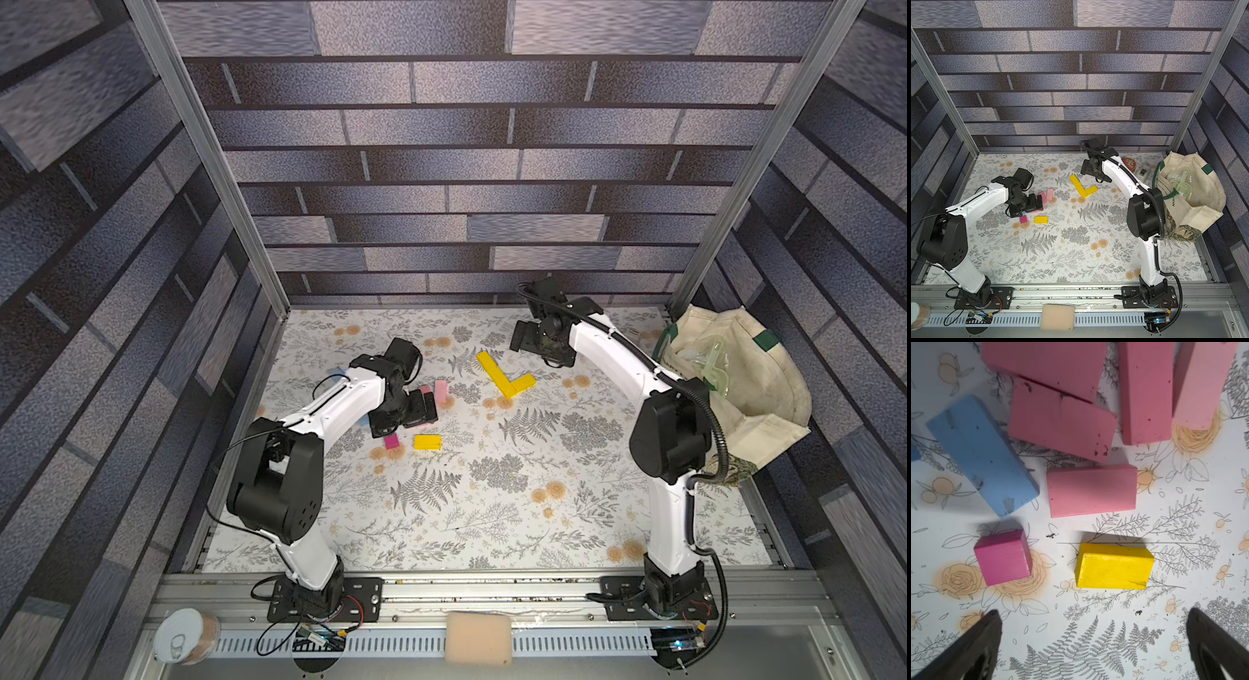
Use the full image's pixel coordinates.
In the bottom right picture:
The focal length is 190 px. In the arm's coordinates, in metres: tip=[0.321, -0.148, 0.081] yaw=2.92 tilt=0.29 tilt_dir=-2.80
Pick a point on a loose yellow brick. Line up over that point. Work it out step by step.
Loose yellow brick: pixel (1114, 567)
Going straight down, the gripper lands at: (1072, 551)
Offset right in the picture ≈ 0.030 m
Offset up in the picture ≈ -0.008 m
Picture right, in the arm's axes = (cos(yaw), sin(yaw)) = (cos(2.92), sin(2.92)) = (-0.976, 0.220)
Picture up, in the arm's axes = (-sin(yaw), cos(yaw)) = (-0.220, -0.976)
Move = offset right · picture right + offset up · picture up = 0.030 · (-0.976, 0.220) + (-0.008) · (-0.220, -0.976) = (-0.028, 0.014) m
Goal = tip + move = (0.321, -0.148) + (-0.028, 0.014) = (0.293, -0.134) m
Length of the move = √((-0.028)² + 0.014²) = 0.031 m
Lined up to begin with (within 0.02 m)? 0.031 ≥ 0.02, so no
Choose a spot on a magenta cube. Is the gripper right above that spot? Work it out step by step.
Magenta cube: pixel (1002, 556)
Going straight down, the gripper lands at: (1072, 551)
Offset right in the picture ≈ -0.049 m
Offset up in the picture ≈ 0.011 m (as if seen from straight overhead; perspective puts the point's pixel below the landing spot)
Picture right, in the arm's axes = (cos(yaw), sin(yaw)) = (cos(2.92), sin(2.92)) = (-0.976, 0.220)
Picture up, in the arm's axes = (-sin(yaw), cos(yaw)) = (-0.220, -0.976)
Move = offset right · picture right + offset up · picture up = -0.049 · (-0.976, 0.220) + 0.011 · (-0.220, -0.976) = (0.045, -0.022) m
Goal = tip + move = (0.321, -0.148) + (0.045, -0.022) = (0.366, -0.170) m
Length of the move = √(0.045² + (-0.022)²) = 0.050 m
Lined up (within 0.02 m)? 0.050 ≥ 0.02, so no
